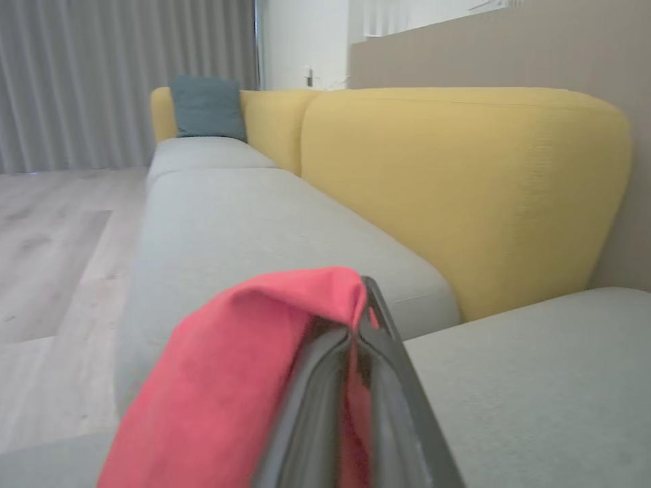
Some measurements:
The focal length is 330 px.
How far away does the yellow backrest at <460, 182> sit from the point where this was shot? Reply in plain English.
The distance between the lens and the yellow backrest at <460, 182> is 62.6 centimetres.
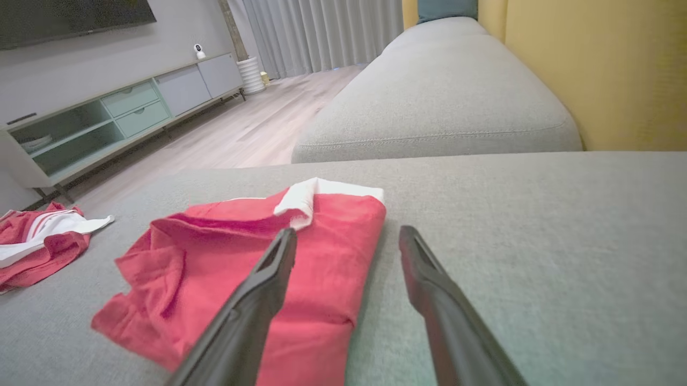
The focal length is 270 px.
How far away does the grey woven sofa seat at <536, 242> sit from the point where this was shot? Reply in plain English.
The distance between the lens and the grey woven sofa seat at <536, 242> is 18.0 centimetres.
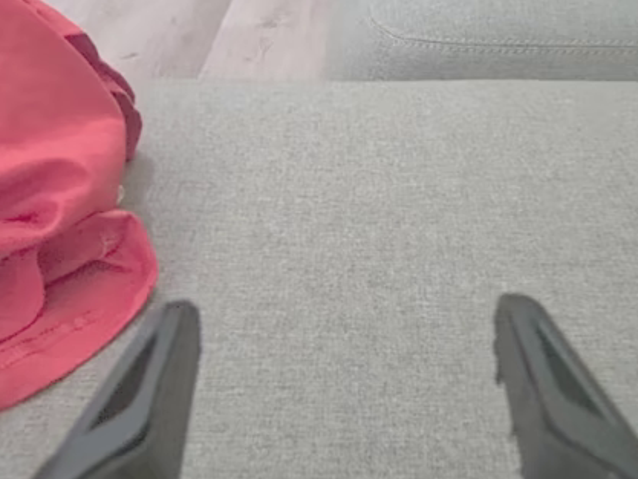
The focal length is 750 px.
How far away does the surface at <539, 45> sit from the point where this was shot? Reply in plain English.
The distance between the lens and the surface at <539, 45> is 59.4 centimetres.
